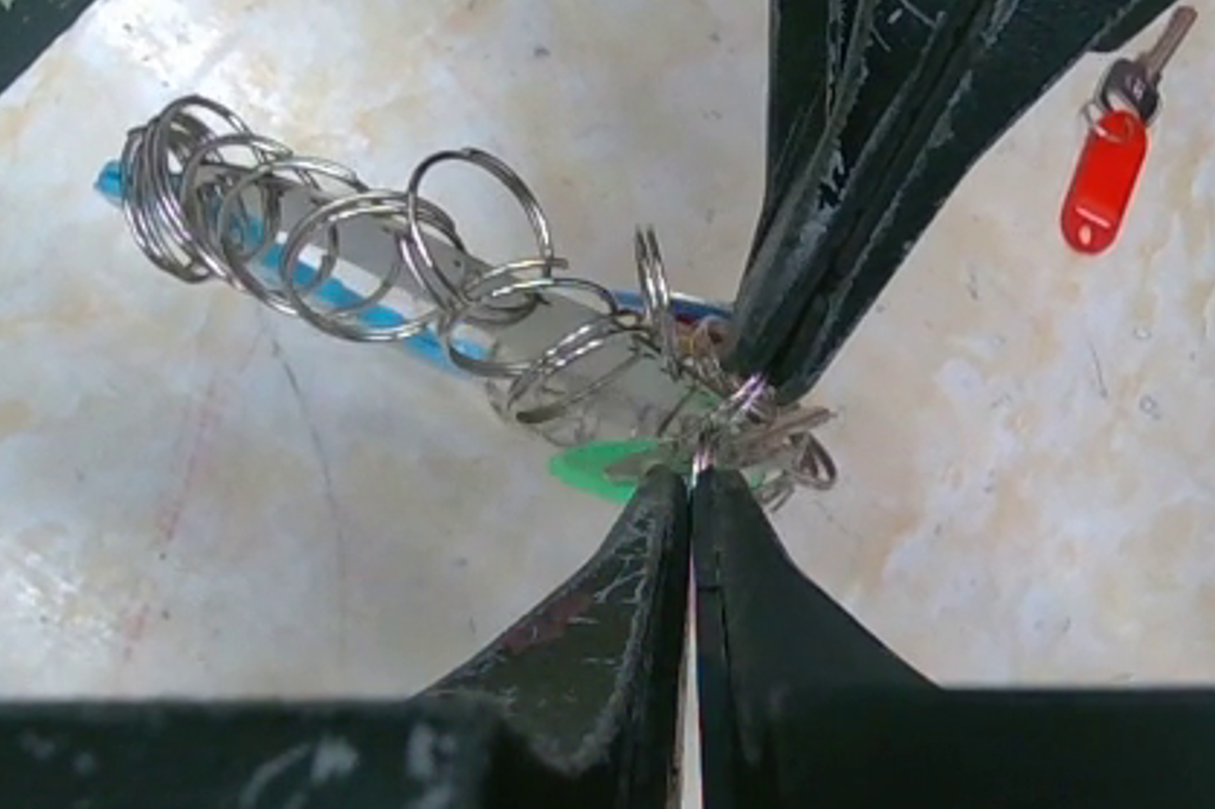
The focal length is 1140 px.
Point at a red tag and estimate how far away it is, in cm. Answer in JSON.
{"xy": [1112, 160], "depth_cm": 37.2}
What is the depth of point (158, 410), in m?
0.276
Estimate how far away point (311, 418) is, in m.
0.289
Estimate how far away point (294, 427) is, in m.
0.287
